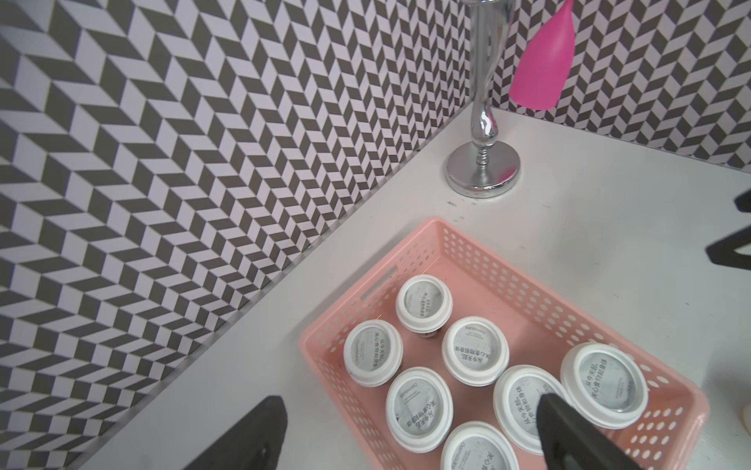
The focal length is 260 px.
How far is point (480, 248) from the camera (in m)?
0.359
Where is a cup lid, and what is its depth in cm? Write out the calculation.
Position in the image: (418, 403)
Edge pixels: (385, 410), (453, 410)
Apparent span = 453 − 385 = 68 px
Real span ≈ 6.9 cm
Depth = focal length × real span / apparent span = 260 × 6.9 / 68 = 26.4 cm
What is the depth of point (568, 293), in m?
0.381
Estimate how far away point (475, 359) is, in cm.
29.2
